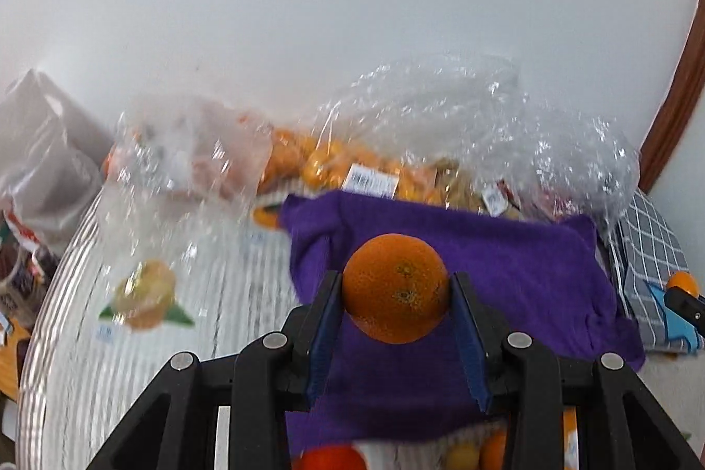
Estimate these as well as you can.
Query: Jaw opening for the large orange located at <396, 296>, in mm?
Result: 38
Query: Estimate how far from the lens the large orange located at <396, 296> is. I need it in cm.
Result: 10.3
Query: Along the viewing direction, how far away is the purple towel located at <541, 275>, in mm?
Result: 345
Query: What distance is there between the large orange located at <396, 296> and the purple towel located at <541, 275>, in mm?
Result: 303
